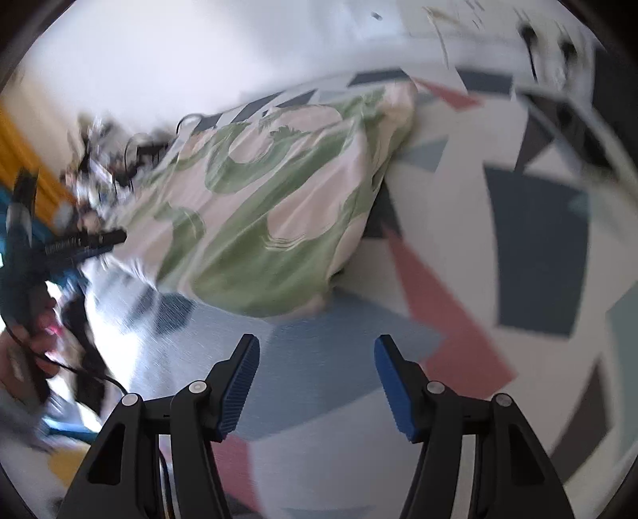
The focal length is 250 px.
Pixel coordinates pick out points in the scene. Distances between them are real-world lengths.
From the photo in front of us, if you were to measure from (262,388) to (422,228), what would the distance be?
15.5 cm

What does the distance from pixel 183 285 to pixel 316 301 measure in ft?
0.33

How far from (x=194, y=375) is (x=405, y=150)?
27.4 cm

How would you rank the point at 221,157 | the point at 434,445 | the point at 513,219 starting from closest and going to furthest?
the point at 434,445, the point at 513,219, the point at 221,157

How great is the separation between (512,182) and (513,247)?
66mm

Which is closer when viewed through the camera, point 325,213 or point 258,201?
point 325,213

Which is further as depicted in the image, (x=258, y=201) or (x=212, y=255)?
(x=258, y=201)

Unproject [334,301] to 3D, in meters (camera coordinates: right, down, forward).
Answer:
(0.012, 0.017, 0.160)

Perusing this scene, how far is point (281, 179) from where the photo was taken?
198 mm

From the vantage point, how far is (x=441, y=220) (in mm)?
154

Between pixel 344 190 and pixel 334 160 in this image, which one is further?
pixel 334 160

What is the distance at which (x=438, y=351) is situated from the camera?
12.0cm

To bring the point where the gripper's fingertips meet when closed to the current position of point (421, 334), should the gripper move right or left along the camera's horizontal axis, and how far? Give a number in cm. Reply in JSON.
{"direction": "right", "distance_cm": 5.9}

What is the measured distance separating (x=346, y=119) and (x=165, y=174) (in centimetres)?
34.9

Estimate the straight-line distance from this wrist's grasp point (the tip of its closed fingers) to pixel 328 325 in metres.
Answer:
0.03

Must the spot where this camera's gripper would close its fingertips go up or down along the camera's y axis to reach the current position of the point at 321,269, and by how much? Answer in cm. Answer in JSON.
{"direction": "up", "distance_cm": 3.9}

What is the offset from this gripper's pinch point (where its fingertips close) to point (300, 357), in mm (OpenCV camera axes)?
(-11, 17, 23)

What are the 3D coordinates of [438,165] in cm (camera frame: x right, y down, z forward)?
(10.3, -9.2, 17.6)

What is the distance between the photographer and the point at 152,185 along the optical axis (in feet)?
1.23

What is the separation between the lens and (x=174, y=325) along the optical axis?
0.705 feet

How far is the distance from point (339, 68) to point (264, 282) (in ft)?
1.46

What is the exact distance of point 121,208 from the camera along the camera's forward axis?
497mm

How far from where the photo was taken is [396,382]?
0.272 ft

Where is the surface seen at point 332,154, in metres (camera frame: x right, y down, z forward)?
(0.013, -0.101, 0.190)

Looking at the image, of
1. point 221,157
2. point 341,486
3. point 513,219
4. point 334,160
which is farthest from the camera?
point 221,157

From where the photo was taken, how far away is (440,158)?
17.8 centimetres

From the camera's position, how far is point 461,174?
163 millimetres
